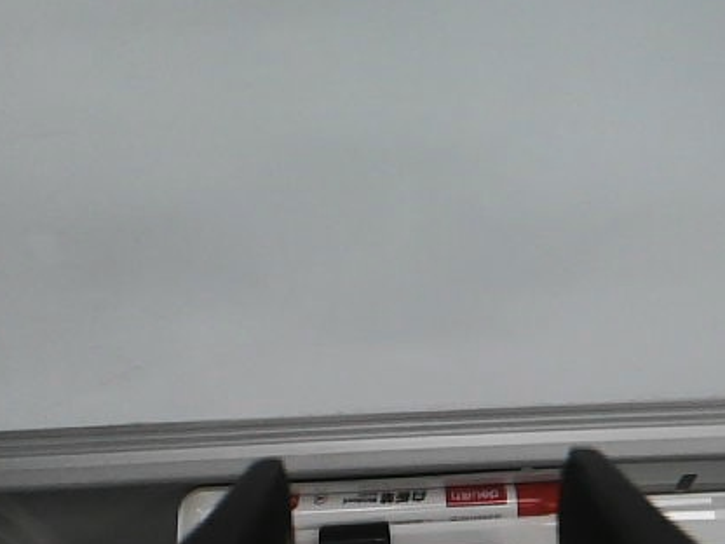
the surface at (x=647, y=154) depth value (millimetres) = 225
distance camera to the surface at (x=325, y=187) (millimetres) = 234
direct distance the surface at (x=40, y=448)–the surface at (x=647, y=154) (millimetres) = 199
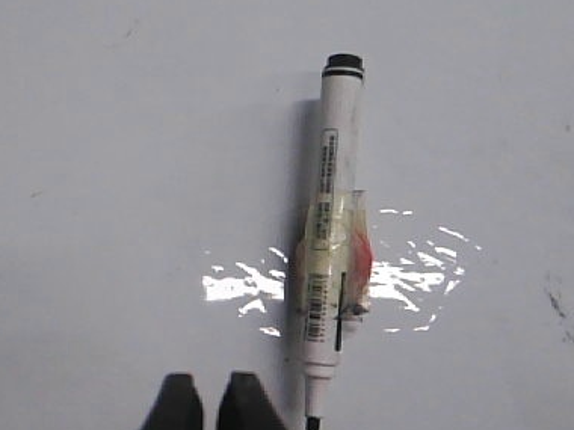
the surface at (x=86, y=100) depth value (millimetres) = 278
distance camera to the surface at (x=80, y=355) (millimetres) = 268
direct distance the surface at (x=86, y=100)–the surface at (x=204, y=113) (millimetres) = 45
